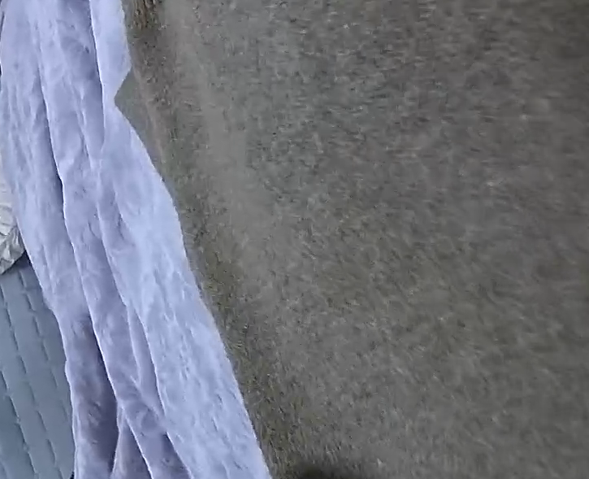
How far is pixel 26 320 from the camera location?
1147 millimetres

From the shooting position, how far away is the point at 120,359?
589mm

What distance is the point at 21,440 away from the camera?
40.21 inches

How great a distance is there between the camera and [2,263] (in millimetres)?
1130

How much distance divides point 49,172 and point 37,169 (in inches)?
2.17

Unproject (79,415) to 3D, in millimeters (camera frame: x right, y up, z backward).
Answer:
(-365, -271, -742)

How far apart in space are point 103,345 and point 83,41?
37.6cm

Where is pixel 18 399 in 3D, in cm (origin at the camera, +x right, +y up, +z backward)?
(-69.6, -34.8, -106.3)

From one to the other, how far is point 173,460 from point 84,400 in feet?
0.819

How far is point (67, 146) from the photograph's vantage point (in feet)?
1.835

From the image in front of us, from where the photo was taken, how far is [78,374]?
2.405ft

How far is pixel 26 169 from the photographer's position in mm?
936

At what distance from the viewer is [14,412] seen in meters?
1.049

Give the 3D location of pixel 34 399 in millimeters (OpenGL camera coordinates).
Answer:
(-647, -349, -1066)

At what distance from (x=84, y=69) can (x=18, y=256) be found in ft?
3.048

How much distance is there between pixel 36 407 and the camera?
41.66 inches
